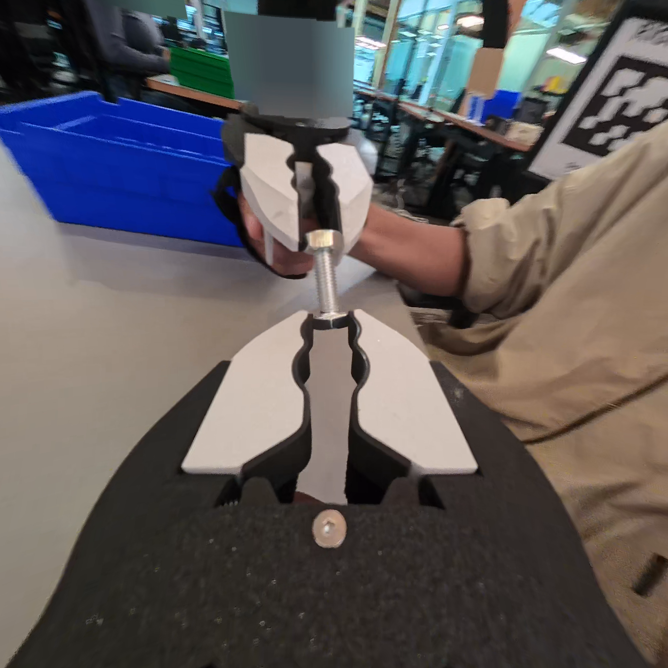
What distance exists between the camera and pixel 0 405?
0.598ft

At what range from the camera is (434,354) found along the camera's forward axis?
42.5 cm

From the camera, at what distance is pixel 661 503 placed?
9.34 inches

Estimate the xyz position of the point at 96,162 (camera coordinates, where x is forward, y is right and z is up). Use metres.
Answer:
(0.287, -0.242, 0.175)

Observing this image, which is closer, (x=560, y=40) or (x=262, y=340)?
(x=262, y=340)

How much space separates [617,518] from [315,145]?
1.322 feet

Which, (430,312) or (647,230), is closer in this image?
(647,230)

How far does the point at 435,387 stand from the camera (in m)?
0.084

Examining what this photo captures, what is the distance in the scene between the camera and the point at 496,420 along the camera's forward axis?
0.241 feet

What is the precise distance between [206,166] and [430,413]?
33.8cm

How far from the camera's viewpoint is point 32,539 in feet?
0.466

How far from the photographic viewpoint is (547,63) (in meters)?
3.845

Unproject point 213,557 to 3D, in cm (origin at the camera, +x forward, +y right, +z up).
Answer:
(4.5, -2.0, -3.6)

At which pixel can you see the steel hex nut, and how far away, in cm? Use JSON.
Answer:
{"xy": [323, 241], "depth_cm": 11.8}

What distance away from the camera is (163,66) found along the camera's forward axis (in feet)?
4.978

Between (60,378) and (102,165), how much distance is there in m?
0.226

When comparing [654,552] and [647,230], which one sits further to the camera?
[647,230]

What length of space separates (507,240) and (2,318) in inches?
20.77

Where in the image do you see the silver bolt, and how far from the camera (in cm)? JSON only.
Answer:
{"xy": [326, 289], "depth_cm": 12.6}
